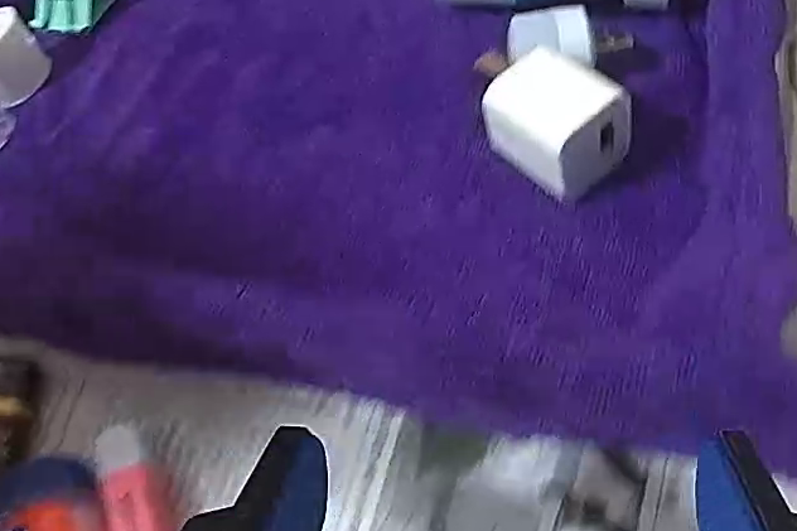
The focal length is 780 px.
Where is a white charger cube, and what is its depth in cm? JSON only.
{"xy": [558, 134], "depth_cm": 18.8}
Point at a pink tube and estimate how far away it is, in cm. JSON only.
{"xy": [139, 500], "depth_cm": 16.6}
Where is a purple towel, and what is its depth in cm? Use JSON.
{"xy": [309, 172], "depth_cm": 22.3}
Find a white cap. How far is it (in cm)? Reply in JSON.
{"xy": [0, 77], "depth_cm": 25.3}
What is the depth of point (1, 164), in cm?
24.7
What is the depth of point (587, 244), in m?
0.197
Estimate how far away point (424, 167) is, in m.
0.218
